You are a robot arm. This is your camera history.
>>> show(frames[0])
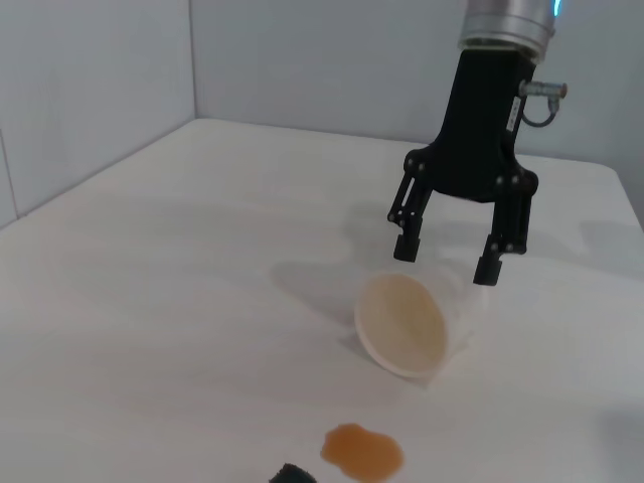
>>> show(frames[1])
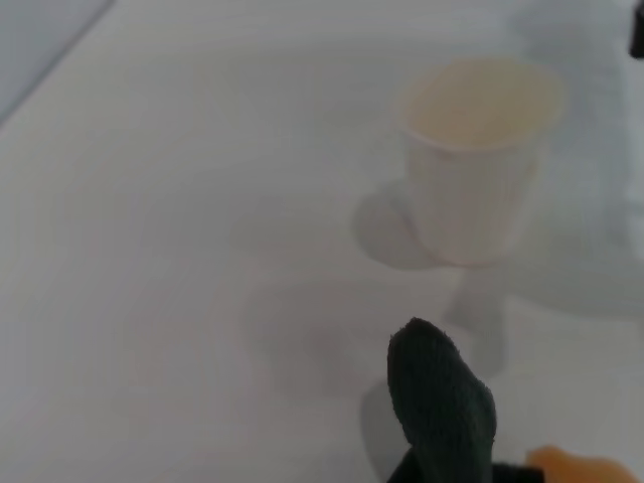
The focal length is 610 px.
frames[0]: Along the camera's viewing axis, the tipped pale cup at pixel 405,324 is 17.1 inches out.
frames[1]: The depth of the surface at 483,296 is 11.4 inches.
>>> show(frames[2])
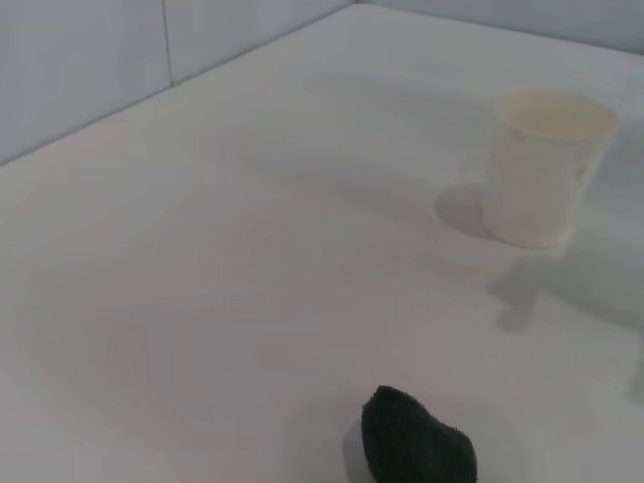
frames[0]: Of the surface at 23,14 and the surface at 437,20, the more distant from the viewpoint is the surface at 437,20.
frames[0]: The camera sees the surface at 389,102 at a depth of 33.4 inches.
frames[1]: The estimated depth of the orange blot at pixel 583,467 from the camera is 9.0 inches.
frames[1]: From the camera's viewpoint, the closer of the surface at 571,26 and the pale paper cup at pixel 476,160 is the pale paper cup at pixel 476,160.
